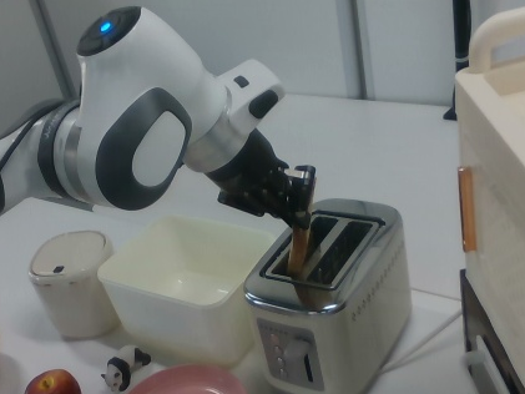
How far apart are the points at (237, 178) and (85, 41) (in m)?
0.215
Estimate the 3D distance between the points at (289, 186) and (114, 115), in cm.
27.9
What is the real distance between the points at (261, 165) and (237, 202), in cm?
10.0
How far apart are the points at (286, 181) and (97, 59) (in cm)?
26.3
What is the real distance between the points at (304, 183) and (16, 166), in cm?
30.2
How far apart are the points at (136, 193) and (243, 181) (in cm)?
16.3
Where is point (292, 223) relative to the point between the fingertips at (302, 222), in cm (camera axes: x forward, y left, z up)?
-1.0, 1.3, -0.2
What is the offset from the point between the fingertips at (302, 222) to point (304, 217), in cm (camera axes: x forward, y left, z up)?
-2.6, 0.0, 0.5
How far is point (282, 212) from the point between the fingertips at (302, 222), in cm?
3.8
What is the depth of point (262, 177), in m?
0.805
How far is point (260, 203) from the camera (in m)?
0.868
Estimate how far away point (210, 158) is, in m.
0.759
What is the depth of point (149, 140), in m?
0.660
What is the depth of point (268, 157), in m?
0.805
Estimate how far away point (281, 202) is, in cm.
85.5
